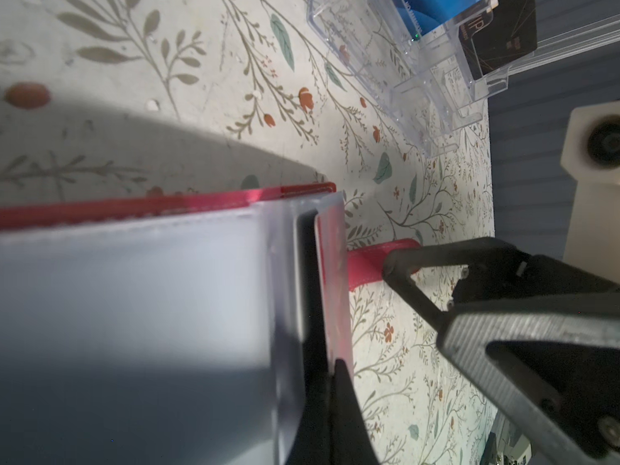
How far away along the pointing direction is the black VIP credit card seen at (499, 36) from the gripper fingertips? 205 millimeters
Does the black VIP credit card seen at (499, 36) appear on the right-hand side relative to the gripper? Yes
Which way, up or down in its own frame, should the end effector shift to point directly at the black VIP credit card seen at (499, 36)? Up
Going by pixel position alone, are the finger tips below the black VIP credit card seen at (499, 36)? Yes
